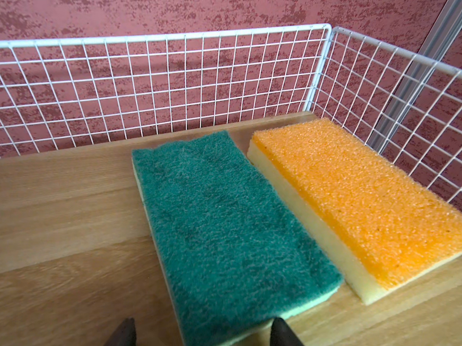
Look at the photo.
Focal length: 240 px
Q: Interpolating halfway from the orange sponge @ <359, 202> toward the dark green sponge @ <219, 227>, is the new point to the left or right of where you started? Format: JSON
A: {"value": "left"}
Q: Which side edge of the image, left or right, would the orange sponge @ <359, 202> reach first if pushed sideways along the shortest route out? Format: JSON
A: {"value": "right"}
